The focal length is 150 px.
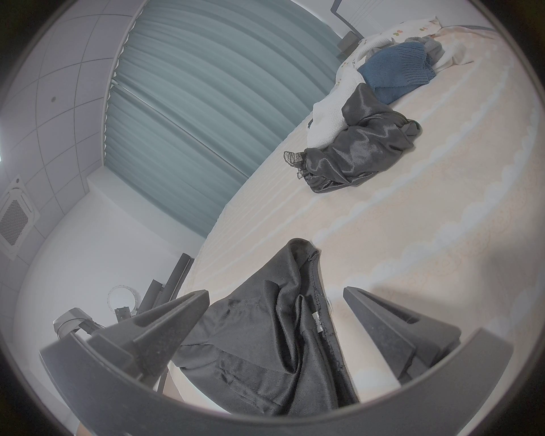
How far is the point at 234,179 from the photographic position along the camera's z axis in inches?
69.26

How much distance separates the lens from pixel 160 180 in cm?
186.2

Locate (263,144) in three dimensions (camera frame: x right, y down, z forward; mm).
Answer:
(-89, -773, 1439)

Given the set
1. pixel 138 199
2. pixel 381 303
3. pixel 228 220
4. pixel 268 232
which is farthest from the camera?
pixel 138 199

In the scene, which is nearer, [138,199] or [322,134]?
[322,134]

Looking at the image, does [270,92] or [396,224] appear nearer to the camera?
[396,224]

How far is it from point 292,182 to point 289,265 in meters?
0.26

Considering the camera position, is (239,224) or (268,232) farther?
(239,224)

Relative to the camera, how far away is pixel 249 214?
54.0 cm

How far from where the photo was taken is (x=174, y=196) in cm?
205.4

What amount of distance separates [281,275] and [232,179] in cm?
176.4

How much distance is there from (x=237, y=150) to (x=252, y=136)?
0.761 feet

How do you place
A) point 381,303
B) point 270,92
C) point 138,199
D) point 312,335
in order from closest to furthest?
point 381,303, point 312,335, point 270,92, point 138,199

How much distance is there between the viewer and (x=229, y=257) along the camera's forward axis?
1.423ft

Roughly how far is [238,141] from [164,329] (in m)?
1.67

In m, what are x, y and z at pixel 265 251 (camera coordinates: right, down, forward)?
(-0.014, 0.064, 0.279)

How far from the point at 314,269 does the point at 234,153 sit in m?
1.65

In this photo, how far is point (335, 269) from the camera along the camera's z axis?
13.9 centimetres

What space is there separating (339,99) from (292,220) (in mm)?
224

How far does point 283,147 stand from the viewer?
2.833 ft

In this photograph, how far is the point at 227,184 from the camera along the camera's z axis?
182.1 centimetres

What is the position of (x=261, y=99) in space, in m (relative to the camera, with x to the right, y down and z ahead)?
(-0.106, -1.103, 1.139)

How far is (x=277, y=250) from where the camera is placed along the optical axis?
9.83 inches
